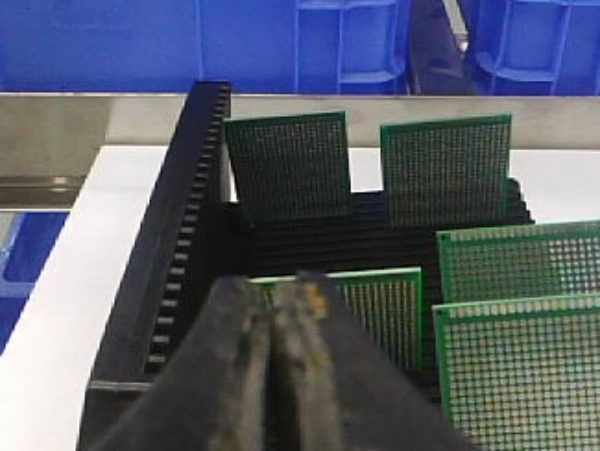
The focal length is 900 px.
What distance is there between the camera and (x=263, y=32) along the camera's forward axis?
0.584 metres

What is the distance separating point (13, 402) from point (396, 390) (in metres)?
0.336

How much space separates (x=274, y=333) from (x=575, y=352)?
18.9 cm

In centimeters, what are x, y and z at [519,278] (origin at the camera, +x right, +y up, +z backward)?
(7.7, -1.8, -32.7)

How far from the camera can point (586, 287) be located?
0.326 m

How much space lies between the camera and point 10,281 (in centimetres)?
104.7

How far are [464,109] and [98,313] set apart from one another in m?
0.291

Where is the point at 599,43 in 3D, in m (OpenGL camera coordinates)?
(0.195, 0.119, -0.592)

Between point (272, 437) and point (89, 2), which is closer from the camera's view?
point (272, 437)

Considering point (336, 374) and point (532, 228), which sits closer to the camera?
point (336, 374)

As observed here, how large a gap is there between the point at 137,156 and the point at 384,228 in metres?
0.214

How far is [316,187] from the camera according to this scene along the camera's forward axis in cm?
46.1

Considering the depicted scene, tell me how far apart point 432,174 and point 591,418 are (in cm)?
17.0

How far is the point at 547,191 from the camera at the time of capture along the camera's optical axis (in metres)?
0.567

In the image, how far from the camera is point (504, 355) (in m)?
0.286

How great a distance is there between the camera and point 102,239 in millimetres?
509

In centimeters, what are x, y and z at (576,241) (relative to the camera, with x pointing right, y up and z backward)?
(9.7, -0.5, -32.5)

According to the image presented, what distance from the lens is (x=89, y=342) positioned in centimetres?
43.0

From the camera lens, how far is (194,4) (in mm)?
570

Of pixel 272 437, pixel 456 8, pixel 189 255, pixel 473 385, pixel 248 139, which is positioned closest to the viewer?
pixel 272 437

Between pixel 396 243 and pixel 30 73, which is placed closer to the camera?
pixel 396 243

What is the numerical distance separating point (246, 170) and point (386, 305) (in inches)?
5.93

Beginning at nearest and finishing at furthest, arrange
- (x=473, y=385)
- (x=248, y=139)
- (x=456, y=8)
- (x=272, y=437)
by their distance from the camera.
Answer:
(x=272, y=437), (x=473, y=385), (x=248, y=139), (x=456, y=8)
